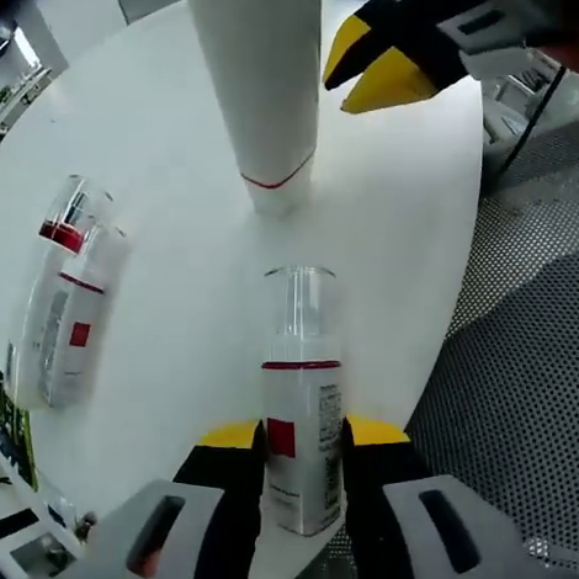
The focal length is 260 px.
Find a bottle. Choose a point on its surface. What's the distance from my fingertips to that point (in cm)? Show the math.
Where the fingertips would meet: pixel (292, 401), depth ≈ 12.4 cm
Bottle: pixel (301, 368), depth ≈ 9.7 cm
Ahead = object depth − fingertip depth = 9.7 − 12.4 = -2.7 cm
Right of the fingertips ≈ 0.4 cm
Down from the fingertips ≈ -2.5 cm
Distance = √(ahead² + right² + down²) = √((-2.7)² + 0.4² + (-2.5)²) = 3.7 cm
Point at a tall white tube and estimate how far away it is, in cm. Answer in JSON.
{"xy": [267, 110], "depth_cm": 6.8}
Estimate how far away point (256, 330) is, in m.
0.130
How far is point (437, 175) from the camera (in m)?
0.151
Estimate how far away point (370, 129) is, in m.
0.159
